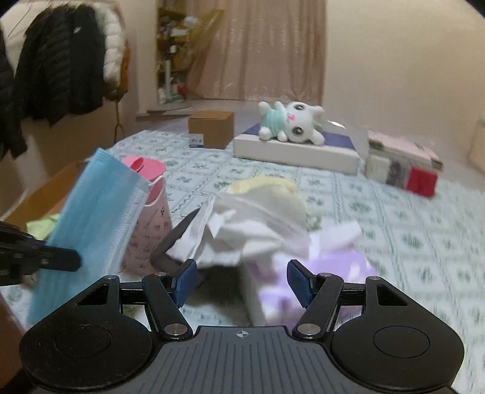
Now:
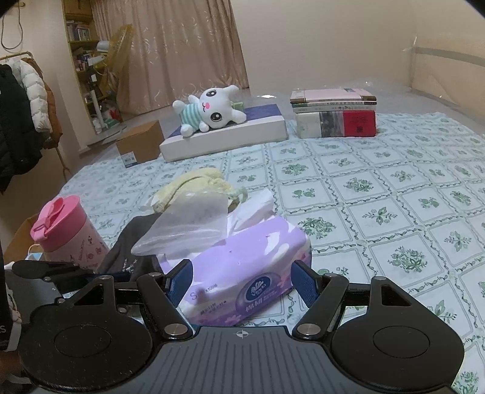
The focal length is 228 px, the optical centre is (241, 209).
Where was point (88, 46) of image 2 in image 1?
[174, 17]
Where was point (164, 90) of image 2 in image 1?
[236, 84]
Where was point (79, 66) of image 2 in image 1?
[160, 33]
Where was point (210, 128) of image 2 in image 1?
[288, 139]
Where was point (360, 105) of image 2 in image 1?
[427, 166]
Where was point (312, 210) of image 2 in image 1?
[372, 252]
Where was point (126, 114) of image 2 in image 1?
[192, 94]
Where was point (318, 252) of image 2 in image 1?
hidden
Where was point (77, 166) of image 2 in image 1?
[133, 127]
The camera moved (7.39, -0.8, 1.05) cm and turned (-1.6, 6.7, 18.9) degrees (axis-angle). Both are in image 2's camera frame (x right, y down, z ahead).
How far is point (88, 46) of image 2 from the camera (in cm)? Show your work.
In image 1: (174, 17)
Lens distortion: too large to triangulate
Depth ≈ 149.8 cm
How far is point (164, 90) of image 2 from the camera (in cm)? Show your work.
In image 1: (236, 84)
Lens distortion: too large to triangulate
Depth ≈ 195.5 cm
